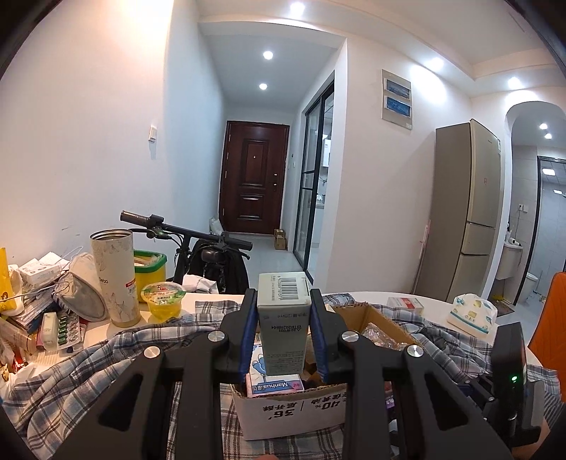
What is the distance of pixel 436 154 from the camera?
146.6 centimetres

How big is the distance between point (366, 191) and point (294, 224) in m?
1.886

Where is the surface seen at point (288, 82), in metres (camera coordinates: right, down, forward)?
(0.084, -2.133, 2.411)

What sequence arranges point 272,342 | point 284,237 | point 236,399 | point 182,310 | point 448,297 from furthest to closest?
point 284,237 > point 448,297 > point 182,310 > point 236,399 > point 272,342

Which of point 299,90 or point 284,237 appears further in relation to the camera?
point 284,237

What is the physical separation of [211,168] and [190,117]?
1298 millimetres

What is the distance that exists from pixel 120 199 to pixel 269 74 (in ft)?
8.020

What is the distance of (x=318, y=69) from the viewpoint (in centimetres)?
196.2

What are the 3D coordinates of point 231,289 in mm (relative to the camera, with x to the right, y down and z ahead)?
(-286, 283, 1184)

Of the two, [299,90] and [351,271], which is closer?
[351,271]

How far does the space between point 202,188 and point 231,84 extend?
161.6 centimetres

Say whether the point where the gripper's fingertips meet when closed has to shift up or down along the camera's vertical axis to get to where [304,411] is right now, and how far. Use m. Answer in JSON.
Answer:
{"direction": "down", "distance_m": 0.128}

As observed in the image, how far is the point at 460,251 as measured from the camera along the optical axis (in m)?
1.246

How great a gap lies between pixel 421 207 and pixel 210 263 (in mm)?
1702

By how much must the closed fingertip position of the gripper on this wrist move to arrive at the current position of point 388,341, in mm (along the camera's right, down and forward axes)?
(132, 93, 95)

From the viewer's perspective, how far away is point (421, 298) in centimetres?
52.3

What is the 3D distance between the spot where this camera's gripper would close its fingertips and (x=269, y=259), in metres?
2.892

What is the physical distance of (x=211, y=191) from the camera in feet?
10.246

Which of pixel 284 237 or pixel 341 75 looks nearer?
pixel 341 75

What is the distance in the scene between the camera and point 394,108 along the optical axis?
4.479 ft

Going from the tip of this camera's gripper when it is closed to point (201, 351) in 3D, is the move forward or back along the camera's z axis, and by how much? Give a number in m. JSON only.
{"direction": "back", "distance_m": 0.061}

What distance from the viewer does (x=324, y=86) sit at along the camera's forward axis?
6.257 feet

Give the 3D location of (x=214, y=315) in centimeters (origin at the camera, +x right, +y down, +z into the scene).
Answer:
(-13.3, 15.1, 39.4)

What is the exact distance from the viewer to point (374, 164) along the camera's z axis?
1.464 metres

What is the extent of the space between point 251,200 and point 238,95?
194.1 centimetres

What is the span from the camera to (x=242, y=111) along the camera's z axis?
11.514ft

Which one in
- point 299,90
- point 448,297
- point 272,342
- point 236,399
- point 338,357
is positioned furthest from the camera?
point 299,90
